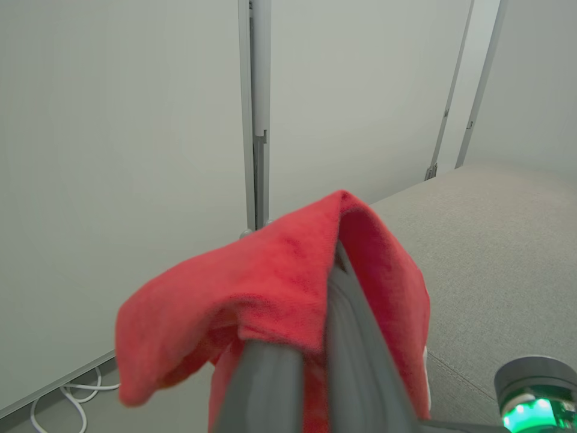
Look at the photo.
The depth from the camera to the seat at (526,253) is 49.4 cm.
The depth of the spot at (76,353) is 63.0 cm.
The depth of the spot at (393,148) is 114.6 cm.
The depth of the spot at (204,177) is 67.0 cm.
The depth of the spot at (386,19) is 82.8 cm.
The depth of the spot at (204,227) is 72.1 cm.
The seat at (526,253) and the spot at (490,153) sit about 94.2 cm from each other.
